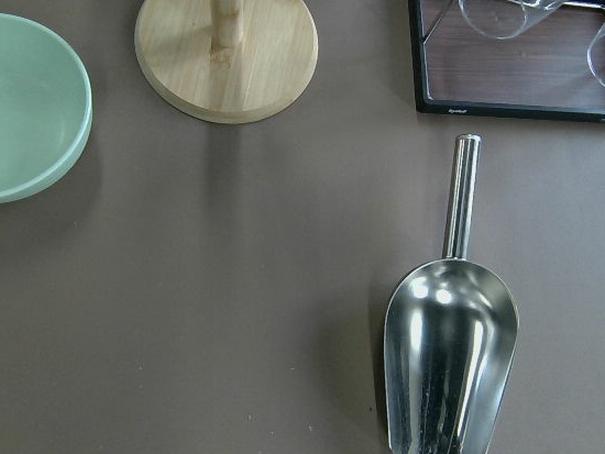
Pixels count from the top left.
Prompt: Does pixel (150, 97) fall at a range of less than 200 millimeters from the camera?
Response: no

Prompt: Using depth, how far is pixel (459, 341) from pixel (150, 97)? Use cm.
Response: 30 centimeters

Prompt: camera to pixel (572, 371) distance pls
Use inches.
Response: 16 inches

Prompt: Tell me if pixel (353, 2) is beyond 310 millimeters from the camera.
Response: yes

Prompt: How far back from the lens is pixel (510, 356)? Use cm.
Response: 36 centimeters

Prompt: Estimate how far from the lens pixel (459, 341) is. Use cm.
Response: 37 centimeters

